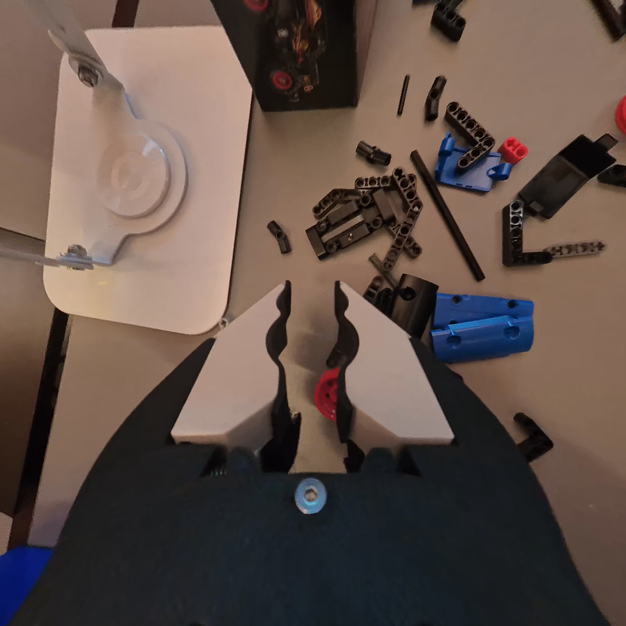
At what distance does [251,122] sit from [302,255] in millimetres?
107

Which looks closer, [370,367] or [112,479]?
[112,479]

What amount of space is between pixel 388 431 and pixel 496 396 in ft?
0.496

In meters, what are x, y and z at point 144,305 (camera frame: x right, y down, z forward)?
(-0.134, -0.006, 0.210)

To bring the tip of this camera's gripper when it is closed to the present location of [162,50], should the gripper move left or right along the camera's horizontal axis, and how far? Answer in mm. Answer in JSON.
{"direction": "left", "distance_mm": 114}

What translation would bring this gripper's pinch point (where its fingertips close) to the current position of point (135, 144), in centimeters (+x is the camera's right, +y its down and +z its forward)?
(-13.4, -11.2, 4.6)

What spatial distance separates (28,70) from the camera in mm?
225

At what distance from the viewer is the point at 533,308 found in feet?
0.525

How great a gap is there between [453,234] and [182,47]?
0.242 meters

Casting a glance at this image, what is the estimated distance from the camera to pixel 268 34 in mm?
137

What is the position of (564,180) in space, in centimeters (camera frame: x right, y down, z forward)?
(15.3, -8.1, 15.9)

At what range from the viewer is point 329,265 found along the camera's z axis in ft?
0.618

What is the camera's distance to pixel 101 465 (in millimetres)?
57

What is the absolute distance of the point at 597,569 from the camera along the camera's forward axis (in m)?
0.164

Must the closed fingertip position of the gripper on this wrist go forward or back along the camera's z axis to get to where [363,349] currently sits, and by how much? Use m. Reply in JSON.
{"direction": "back", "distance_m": 0.063}

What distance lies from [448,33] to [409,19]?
0.028 metres

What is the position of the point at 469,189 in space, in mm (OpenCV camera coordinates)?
(102, -80, 171)

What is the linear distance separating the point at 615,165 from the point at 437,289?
0.389 feet

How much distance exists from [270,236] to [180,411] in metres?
0.151

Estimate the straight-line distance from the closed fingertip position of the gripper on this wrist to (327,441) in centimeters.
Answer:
11.8

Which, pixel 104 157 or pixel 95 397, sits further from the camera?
pixel 95 397

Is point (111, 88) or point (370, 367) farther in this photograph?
point (111, 88)

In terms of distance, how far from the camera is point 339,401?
0.075 meters

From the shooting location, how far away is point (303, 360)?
0.194 meters

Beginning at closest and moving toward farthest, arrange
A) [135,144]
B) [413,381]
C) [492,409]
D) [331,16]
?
[413,381] → [331,16] → [492,409] → [135,144]

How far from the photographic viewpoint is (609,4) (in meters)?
0.152

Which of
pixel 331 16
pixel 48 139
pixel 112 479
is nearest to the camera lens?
pixel 112 479
